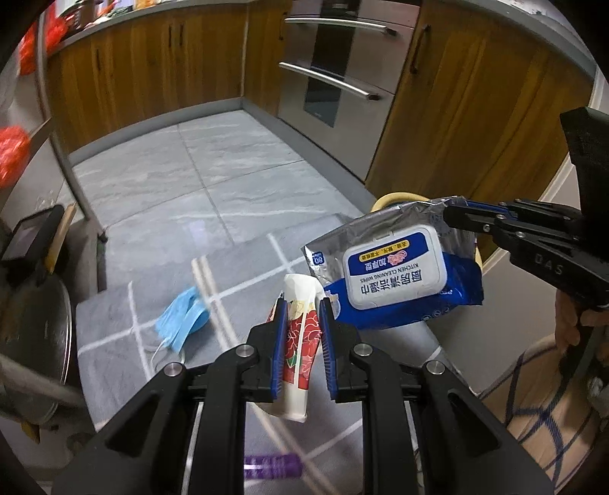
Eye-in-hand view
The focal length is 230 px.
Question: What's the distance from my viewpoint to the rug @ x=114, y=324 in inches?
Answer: 9.7 in.

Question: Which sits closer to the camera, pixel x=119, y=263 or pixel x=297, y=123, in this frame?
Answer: Pixel x=119, y=263.

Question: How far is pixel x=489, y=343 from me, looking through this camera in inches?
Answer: 14.9 in.

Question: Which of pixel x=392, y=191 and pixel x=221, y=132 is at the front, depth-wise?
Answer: Pixel x=392, y=191.

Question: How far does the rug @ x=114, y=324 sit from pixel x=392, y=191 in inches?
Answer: 28.5 in.

